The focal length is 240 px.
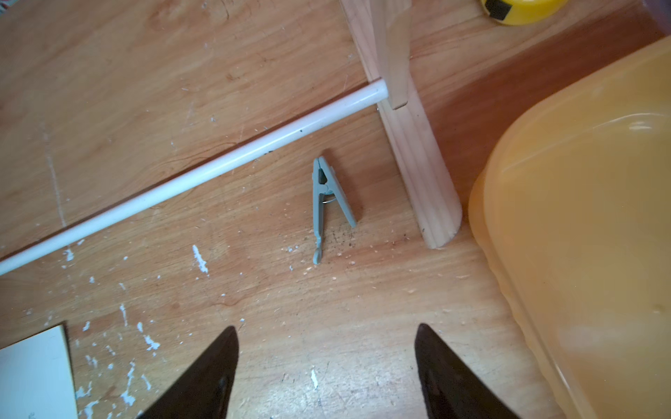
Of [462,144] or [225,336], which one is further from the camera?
[462,144]

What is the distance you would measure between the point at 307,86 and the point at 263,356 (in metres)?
0.221

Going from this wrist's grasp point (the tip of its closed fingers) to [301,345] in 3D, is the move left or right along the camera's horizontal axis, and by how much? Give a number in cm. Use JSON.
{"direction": "left", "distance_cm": 2.3}

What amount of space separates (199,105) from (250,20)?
93 mm

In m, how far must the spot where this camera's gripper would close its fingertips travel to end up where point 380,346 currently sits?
0.101

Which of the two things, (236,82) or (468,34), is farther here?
(236,82)

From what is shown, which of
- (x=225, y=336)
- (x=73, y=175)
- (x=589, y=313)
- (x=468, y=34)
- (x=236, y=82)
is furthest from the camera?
(x=73, y=175)

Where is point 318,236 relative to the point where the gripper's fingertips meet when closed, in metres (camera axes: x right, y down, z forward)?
(-0.009, -0.026, 0.094)

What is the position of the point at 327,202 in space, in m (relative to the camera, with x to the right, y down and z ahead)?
(-0.001, -0.002, 0.193)

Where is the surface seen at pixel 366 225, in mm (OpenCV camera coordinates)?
(30, 15, 186)

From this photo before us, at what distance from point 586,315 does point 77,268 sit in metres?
0.449

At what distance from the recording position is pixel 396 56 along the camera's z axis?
12.4 centimetres

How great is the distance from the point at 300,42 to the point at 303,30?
11 mm

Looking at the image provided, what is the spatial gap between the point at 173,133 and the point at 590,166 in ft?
1.123

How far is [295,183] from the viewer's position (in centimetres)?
20.4

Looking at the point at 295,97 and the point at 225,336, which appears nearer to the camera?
the point at 225,336

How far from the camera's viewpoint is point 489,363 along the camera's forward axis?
0.513 feet

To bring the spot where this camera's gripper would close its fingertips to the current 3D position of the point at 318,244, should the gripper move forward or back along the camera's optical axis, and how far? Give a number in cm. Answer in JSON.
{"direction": "forward", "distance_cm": 9.3}

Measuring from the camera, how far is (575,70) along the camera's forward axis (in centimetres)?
16.0

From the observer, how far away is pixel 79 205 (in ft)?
0.875

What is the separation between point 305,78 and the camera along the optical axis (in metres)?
0.211

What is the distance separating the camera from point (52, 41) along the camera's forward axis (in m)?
0.305

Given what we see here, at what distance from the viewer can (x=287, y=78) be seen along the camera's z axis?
0.707ft

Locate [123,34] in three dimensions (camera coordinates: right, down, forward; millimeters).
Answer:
(-240, -185, 273)

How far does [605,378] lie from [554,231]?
8.2 centimetres

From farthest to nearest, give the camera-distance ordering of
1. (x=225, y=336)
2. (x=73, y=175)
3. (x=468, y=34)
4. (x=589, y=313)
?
(x=73, y=175), (x=468, y=34), (x=589, y=313), (x=225, y=336)

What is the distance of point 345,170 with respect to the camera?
194 millimetres
